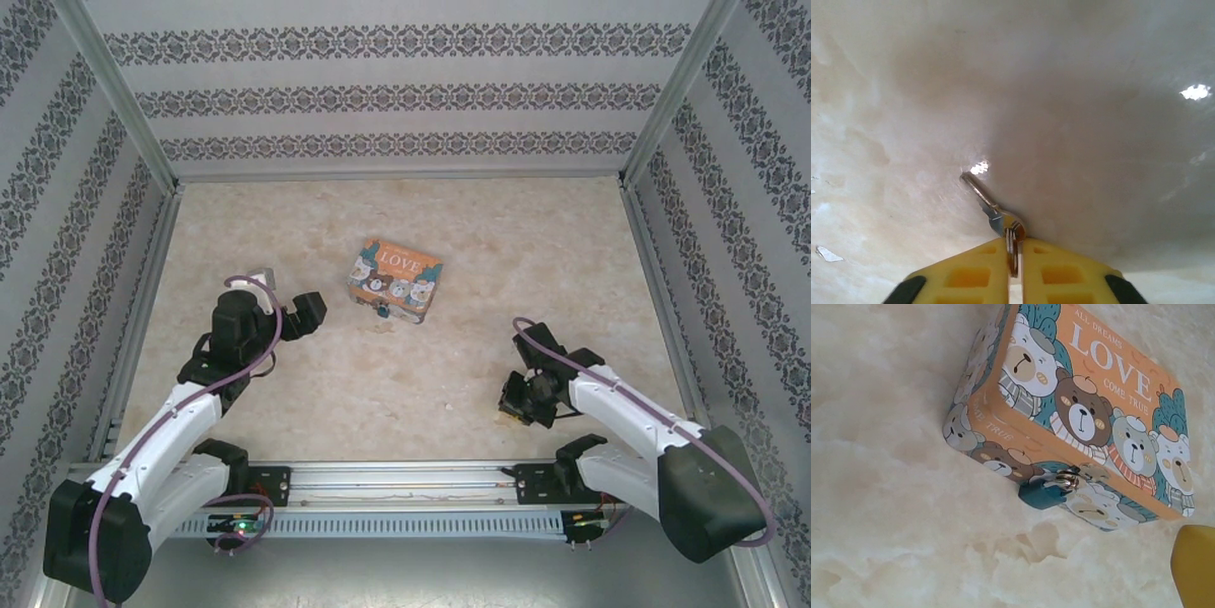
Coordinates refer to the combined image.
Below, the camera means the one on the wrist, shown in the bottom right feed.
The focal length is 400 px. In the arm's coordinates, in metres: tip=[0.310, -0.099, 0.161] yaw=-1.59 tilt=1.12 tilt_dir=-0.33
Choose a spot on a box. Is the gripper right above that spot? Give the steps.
Box: at (1090, 404)
Spot straight below the gripper: (815, 598)
Offset right in the image ≈ 0.135 m
Offset up in the image ≈ 0.119 m
Image right, in the arm's axes = (cos(yaw), sin(yaw)) = (cos(-1.59), sin(-1.59)) = (-0.019, -1.000)
Image up, in the arm's axes = (-sin(yaw), cos(yaw)) = (1.000, -0.019)
Move = offset right × image right + offset up × image up = 0.135 × (-0.019, -1.000) + 0.119 × (1.000, -0.019) = (0.116, -0.137) m
Target = tip + move = (0.310, -0.099) + (0.116, -0.137) = (0.426, -0.236) m
Length of the move = √(0.116² + (-0.137)²) = 0.180 m
Lined up (within 0.02 m)? 0.180 ≥ 0.02, so no
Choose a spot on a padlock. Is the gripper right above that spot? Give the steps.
Padlock: at (1045, 491)
Spot straight below the gripper: (815, 598)
Offset right in the image ≈ 0.136 m
Offset up in the image ≈ 0.075 m
Image right, in the arm's axes = (cos(yaw), sin(yaw)) = (cos(-1.59), sin(-1.59)) = (-0.019, -1.000)
Image up, in the arm's axes = (-sin(yaw), cos(yaw)) = (1.000, -0.019)
Move = offset right × image right + offset up × image up = 0.136 × (-0.019, -1.000) + 0.075 × (1.000, -0.019) = (0.072, -0.137) m
Target = tip + move = (0.310, -0.099) + (0.072, -0.137) = (0.382, -0.236) m
Length of the move = √(0.072² + (-0.137)²) = 0.155 m
Lined up (within 0.02 m)? 0.155 ≥ 0.02, so no
